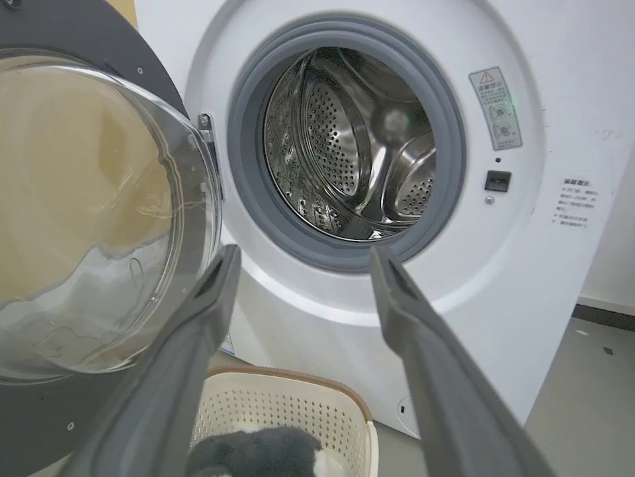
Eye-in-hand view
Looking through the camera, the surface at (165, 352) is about 6.9 centimetres away.
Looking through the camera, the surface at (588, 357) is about 74.0 centimetres away.
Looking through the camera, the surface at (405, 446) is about 57.5 centimetres away.
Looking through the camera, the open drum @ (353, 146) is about 78.8 centimetres away.
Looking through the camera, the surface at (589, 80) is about 27.1 centimetres away.
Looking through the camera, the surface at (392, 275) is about 9.5 centimetres away.
